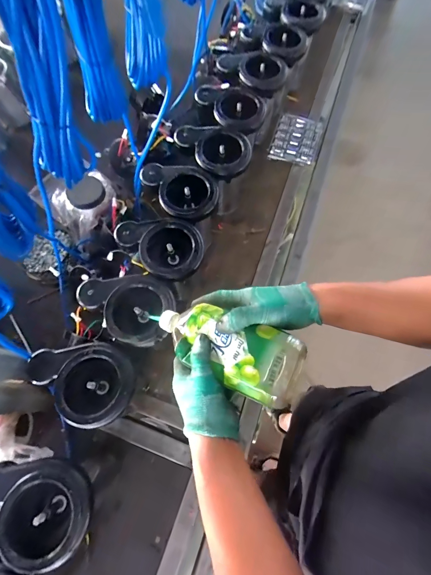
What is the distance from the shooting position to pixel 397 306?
355 millimetres

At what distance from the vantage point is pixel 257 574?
10.03 inches

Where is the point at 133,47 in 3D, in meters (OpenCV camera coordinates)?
(-0.122, -0.357, 0.413)

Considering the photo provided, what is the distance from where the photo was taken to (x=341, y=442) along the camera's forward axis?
329 millimetres

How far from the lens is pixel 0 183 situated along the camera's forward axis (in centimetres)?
28.9

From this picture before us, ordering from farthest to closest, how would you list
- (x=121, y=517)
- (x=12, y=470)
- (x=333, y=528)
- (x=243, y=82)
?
(x=243, y=82), (x=121, y=517), (x=12, y=470), (x=333, y=528)

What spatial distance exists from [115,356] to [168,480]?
0.35m

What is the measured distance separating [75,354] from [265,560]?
35.8 cm

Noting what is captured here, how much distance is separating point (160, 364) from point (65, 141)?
44.4 cm

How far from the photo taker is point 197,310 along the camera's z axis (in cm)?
39.3

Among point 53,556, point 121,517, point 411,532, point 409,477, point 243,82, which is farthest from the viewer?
point 243,82

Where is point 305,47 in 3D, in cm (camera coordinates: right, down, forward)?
(23.4, -62.7, 72.7)

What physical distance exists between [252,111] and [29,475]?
0.80 meters

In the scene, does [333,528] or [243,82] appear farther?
[243,82]

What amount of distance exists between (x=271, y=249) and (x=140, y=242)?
328mm

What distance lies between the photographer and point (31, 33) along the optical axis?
0.814 feet

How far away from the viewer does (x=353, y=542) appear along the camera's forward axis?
0.763 feet

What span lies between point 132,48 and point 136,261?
0.35m

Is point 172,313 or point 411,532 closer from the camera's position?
point 411,532

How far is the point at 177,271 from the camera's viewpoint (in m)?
0.50

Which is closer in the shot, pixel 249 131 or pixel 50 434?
pixel 50 434

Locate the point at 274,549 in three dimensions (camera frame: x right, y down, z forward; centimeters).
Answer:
(5.9, 26.1, 27.7)

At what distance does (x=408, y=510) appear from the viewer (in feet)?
0.68
